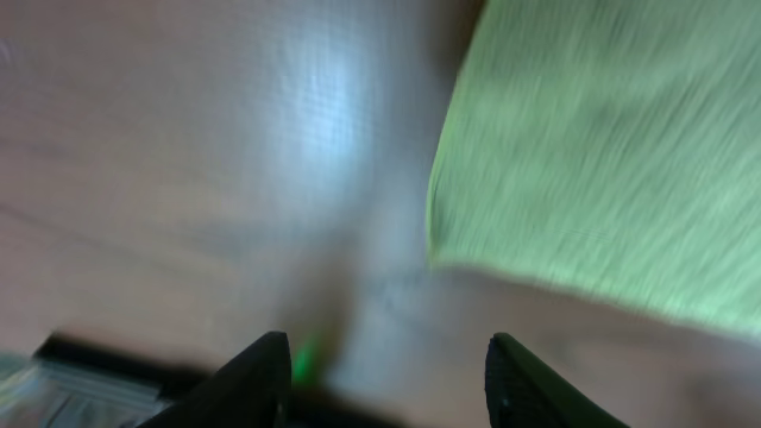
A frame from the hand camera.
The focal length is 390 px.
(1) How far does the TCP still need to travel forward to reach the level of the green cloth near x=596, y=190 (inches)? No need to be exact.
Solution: about 3 in
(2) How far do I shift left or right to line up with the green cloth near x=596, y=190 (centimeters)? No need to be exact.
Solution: right 9 cm
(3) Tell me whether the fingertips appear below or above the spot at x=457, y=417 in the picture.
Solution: above
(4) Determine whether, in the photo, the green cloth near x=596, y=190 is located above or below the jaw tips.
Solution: above
